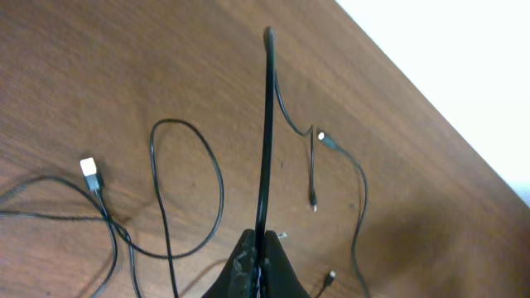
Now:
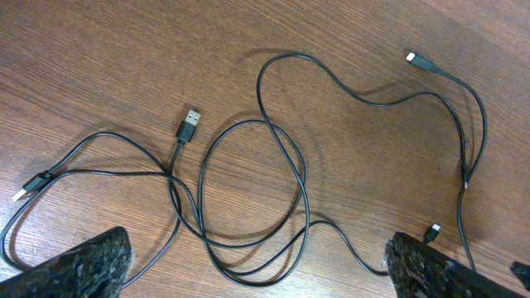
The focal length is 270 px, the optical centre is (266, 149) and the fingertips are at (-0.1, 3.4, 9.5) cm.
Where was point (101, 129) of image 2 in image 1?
[45, 173]
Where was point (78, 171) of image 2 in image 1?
[8, 214]
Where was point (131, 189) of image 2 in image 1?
[65, 235]
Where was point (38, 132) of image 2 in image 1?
out of view
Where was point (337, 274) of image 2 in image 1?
out of view
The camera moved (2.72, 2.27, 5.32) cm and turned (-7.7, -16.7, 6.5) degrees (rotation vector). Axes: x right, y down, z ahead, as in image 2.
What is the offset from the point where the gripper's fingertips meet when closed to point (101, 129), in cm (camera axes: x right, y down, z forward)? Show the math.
In image 1: (45, 173)
Lens distortion: small
Corrected for the turn = (45, 173) rotated by (7.7, 16.7, -6.5) degrees = (156, 152)
Shift in x = 156 - 101 = 55 px
Pixels from centre = 156 - 266 = -110 px
Depth = (focal length * move right - pixels from centre * move ahead) / shift = (270 * 2.72 - (-110) * 5.32) / 55 = (734.4 - (-585.2)) / 55 = 1319.6 / 55 = 24.0 cm
Right of the camera = (x - centre x) * depth / focal length = (101 - 266) * 24.0 / 270 = -14.7 cm
Down from the camera = (y - centre y) * depth / focal length = (129 - 149) * 24.0 / 270 = -1.8 cm
Offset = (right, down, depth) - fingertips = (-14.7, -1.8, 24.0) - (-0.1, 3.4, 9.5) = (-14.6, -5.2, 14.5) cm
Between the fingers? no
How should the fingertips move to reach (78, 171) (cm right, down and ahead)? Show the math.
In image 1: (8, 214)
Lens distortion: small
Corrected for the turn = (8, 214) rotated by (7.7, 16.7, -6.5) degrees = (137, 187)
Shift in x = 137 - 78 = 59 px
Pixels from centre = 137 - 266 = -129 px
Depth = (focal length * move right - pixels from centre * move ahead) / shift = (270 * 2.72 - (-129) * 5.32) / 59 = (734.4 - (-686.28)) / 59 = 1420.68 / 59 = 24.1 cm
Right of the camera: about -17.0 cm
Down from the camera: about 2.0 cm
Offset = (right, down, depth) - fingertips = (-17.0, 2.0, 24.1) - (-0.1, 3.4, 9.5) = (-16.9, -1.4, 14.6) cm
Between the fingers? no
